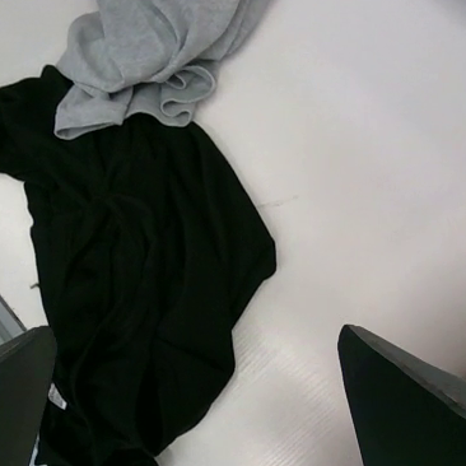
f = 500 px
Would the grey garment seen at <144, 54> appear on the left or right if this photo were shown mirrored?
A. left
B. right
B
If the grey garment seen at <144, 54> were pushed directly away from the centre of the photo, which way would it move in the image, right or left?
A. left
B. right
A
